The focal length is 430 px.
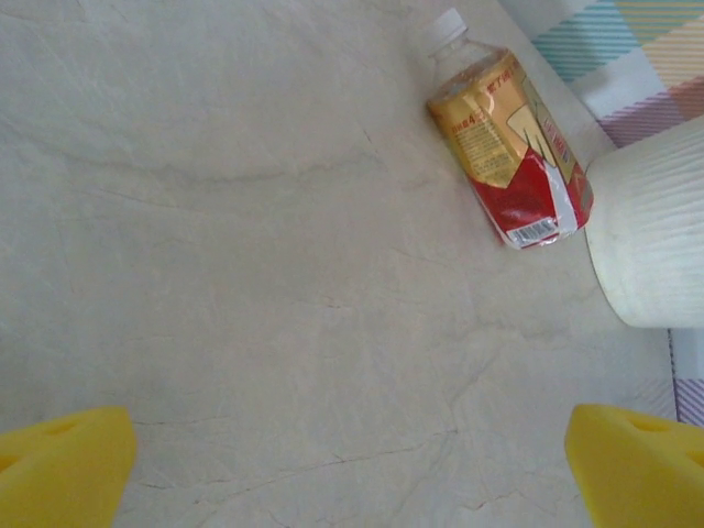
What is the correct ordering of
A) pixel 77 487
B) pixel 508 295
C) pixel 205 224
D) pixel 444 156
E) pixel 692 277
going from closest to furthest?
1. pixel 77 487
2. pixel 205 224
3. pixel 444 156
4. pixel 508 295
5. pixel 692 277

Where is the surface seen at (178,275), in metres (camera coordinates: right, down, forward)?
(-0.071, 0.004, 0.184)

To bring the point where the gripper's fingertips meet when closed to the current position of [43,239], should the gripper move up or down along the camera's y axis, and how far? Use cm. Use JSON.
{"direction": "up", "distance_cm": 4.5}

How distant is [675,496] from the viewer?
6.5 cm

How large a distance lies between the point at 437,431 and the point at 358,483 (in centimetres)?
6.9

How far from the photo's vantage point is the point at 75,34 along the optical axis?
0.174m

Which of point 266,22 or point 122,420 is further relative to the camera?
point 266,22

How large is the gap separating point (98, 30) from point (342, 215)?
143mm

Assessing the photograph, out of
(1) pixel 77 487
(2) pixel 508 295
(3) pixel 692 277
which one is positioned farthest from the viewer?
(3) pixel 692 277

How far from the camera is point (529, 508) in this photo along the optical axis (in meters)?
0.318

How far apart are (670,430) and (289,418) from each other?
0.162 m

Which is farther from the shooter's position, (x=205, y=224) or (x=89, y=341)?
(x=205, y=224)

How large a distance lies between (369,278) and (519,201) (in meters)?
0.142

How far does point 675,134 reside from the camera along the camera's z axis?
0.446 m

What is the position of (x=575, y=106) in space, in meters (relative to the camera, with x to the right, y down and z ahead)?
(0.286, -0.198, 0.532)

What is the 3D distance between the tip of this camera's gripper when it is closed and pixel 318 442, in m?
0.133

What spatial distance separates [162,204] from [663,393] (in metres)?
0.645

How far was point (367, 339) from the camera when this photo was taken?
0.247 metres

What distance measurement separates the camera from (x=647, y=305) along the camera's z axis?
46.2cm

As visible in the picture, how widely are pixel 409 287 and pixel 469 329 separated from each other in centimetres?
6.6

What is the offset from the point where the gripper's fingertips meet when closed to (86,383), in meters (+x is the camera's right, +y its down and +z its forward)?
(-0.095, 0.008, 0.063)

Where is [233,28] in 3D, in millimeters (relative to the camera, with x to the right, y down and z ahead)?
(-59, -125, 225)

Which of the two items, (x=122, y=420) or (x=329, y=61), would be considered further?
(x=329, y=61)

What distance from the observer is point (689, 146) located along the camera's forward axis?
0.420 meters

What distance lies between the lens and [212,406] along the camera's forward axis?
7.24 inches

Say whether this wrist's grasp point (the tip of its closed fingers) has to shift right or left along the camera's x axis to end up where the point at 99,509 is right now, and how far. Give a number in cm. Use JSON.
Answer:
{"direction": "left", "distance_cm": 4.8}

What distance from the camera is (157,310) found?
17.7 centimetres
